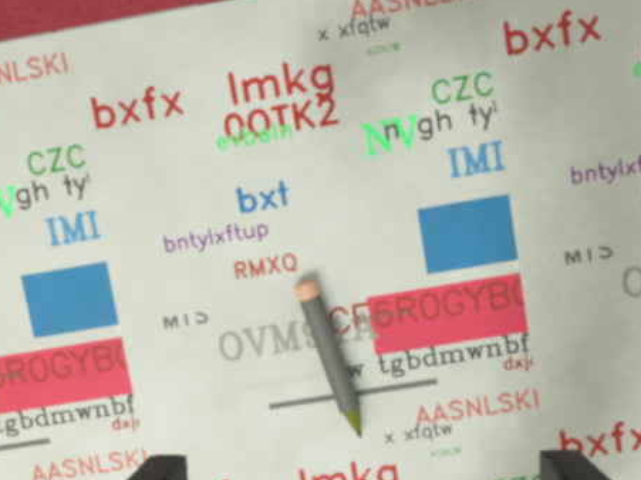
Looking through the camera, the point at (78, 283) is about 41 centimetres away.
Looking through the camera, the marker seen at (330, 352) is about 39 centimetres away.
Looking through the camera, the point at (179, 209) is about 40 centimetres away.
Looking through the camera, the point at (458, 154) is about 39 centimetres away.
Looking through the camera, the point at (309, 358) is about 40 centimetres away.
Looking through the camera, the point at (162, 151) is about 40 centimetres away.
Going straight from the point at (179, 209) to the marker seen at (330, 352) covers 13 centimetres.
